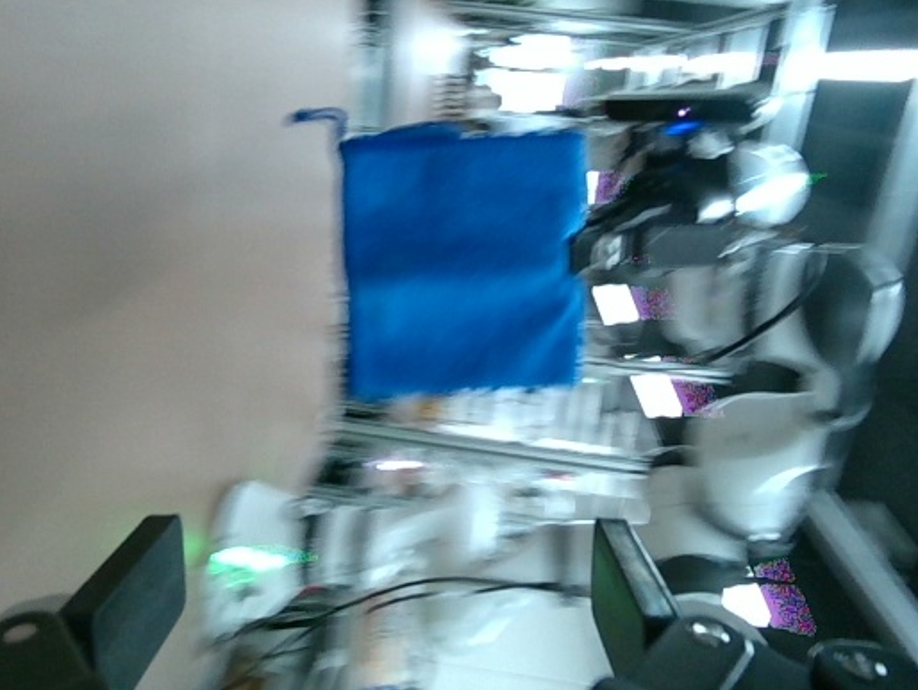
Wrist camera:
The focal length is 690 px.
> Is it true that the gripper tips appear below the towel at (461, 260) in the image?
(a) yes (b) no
(a) yes
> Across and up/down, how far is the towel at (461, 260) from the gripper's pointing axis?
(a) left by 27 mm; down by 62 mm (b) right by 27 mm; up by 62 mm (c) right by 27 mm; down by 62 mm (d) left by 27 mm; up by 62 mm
(b) right by 27 mm; up by 62 mm
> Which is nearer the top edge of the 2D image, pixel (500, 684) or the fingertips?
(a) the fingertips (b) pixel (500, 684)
(a) the fingertips
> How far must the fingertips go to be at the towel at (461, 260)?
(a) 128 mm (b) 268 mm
(b) 268 mm
